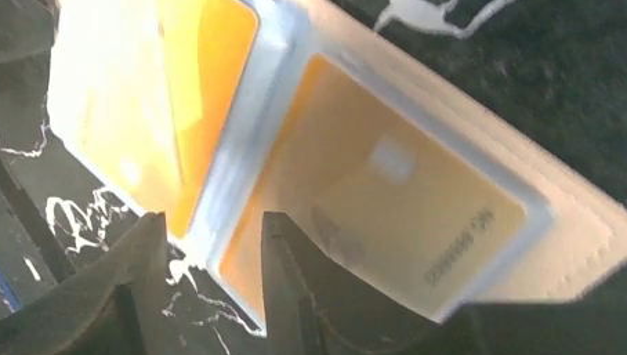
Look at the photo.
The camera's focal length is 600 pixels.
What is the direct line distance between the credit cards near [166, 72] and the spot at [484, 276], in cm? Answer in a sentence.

The estimated distance from the spot at [484, 276] to the credit cards near [166, 72] is 9.5 cm.

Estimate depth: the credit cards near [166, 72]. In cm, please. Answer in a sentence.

The credit cards near [166, 72] appears at a camera distance of 16.1 cm.

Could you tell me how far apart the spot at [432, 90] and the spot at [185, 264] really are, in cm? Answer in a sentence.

From the spot at [432, 90] to the spot at [185, 264] it is 11.8 cm.

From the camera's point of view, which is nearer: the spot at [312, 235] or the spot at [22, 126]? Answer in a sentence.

Of the two, the spot at [312, 235] and the spot at [22, 126], the one nearest the camera is the spot at [312, 235].

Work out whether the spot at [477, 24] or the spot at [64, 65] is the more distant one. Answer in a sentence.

Of the spot at [477, 24] and the spot at [64, 65], the camera is farther from the spot at [64, 65].

